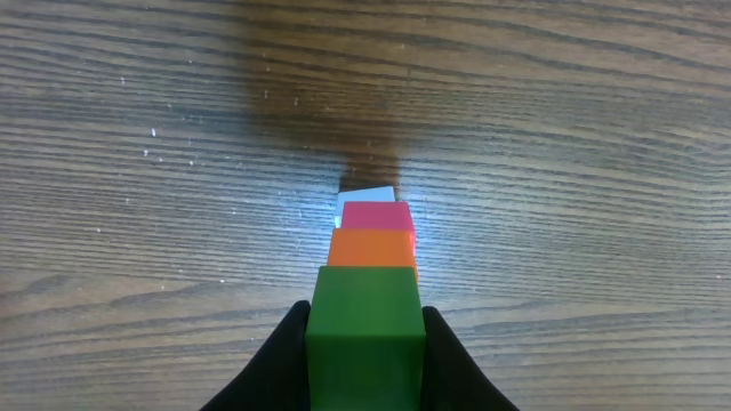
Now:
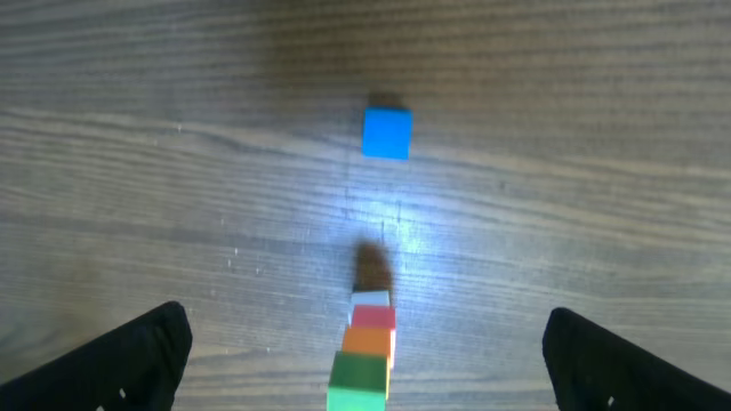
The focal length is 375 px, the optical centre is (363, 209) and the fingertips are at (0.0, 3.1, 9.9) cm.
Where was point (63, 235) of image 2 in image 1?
out of view
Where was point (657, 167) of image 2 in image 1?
out of view
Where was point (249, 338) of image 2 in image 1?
[193, 267]
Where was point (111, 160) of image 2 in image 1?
out of view
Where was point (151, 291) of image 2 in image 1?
[31, 205]
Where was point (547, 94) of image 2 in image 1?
out of view
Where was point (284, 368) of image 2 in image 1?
[248, 305]
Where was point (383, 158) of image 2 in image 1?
out of view
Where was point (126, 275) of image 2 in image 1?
out of view
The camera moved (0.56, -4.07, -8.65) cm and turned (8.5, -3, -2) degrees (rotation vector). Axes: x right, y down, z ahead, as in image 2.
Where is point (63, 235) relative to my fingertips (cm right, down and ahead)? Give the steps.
Match in image 1: out of view, so can't triangulate
Estimated depth ≈ 26.2 cm
Right of the camera ≈ -21.2 cm
Down from the camera ≈ 1.9 cm
From the fingertips = (right, down, depth) − fingertips = (-21.2, 1.9, 26.2) − (0.0, 3.1, 9.9) = (-21.2, -1.2, 16.3) cm
Would closing now pinch that exact spot? no
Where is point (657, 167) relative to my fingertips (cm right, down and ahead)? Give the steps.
Match in image 1: out of view, so can't triangulate
Estimated depth ≈ 23.1 cm
Right of the camera ≈ 18.3 cm
Down from the camera ≈ -2.6 cm
From the fingertips = (right, down, depth) − fingertips = (18.3, -2.6, 23.1) − (0.0, 3.1, 9.9) = (18.3, -5.7, 13.2) cm
Would closing now pinch that exact spot? no
